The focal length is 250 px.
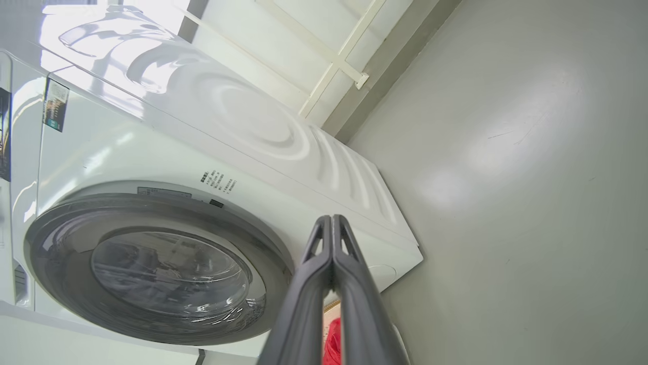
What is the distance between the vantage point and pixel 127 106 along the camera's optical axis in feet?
1.076

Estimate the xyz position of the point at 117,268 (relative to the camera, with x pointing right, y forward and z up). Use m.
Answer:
(-0.426, 0.512, -0.136)

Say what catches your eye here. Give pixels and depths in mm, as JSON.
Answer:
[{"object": "door", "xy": [61, 284], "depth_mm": 439}]

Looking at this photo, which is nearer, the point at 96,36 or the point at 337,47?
the point at 96,36

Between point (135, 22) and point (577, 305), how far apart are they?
990 mm

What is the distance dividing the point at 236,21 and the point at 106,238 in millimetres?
1132

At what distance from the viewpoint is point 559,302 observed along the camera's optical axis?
0.365m

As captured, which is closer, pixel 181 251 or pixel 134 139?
pixel 134 139

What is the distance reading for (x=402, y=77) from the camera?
42.37 inches

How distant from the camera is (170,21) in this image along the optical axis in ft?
3.621

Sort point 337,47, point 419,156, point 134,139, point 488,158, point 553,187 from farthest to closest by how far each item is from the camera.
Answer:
1. point 337,47
2. point 419,156
3. point 488,158
4. point 553,187
5. point 134,139

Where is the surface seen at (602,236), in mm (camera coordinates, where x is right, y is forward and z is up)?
(418, 352, -50)

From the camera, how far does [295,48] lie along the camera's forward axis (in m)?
1.192

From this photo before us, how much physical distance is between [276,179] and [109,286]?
0.437m

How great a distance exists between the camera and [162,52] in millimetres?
510

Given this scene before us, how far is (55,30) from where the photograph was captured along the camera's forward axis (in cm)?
34.5

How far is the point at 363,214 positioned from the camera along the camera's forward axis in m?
0.531

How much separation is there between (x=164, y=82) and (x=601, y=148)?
753 millimetres
